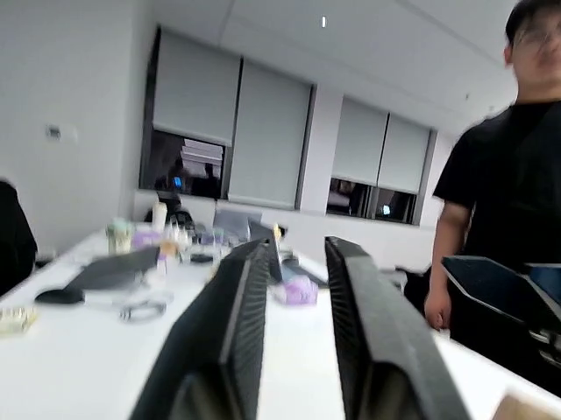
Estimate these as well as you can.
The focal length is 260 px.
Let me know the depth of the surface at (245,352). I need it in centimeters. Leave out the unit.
6.0
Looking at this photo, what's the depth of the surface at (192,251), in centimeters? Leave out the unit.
126.8
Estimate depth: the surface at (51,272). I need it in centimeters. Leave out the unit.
80.7
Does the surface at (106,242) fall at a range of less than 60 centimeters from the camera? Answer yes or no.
no
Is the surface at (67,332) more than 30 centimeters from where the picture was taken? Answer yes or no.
yes
